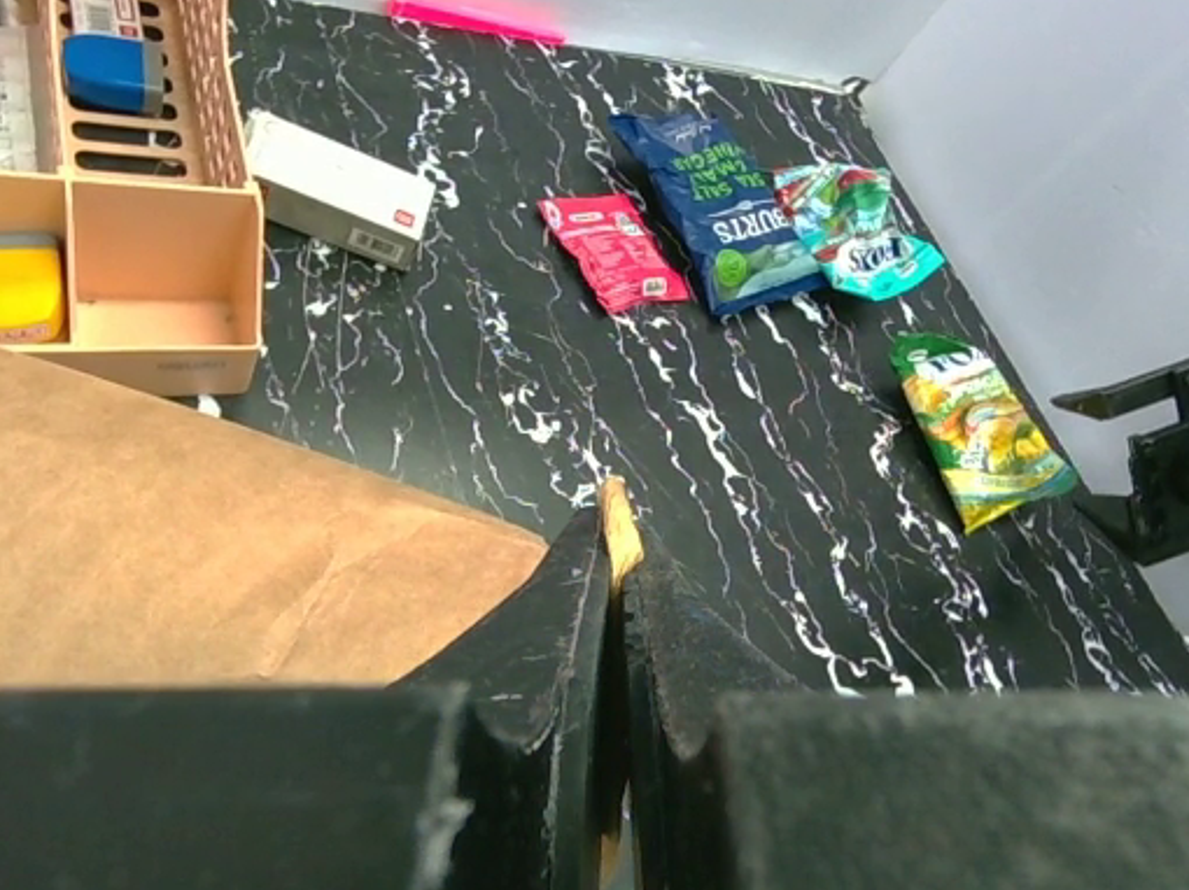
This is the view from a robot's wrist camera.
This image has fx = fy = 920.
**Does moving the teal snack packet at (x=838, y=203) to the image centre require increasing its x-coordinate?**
No.

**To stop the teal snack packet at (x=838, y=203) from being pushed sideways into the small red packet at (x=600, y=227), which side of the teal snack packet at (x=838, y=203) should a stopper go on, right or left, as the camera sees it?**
Left.

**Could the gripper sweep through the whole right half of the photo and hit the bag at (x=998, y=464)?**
Yes.

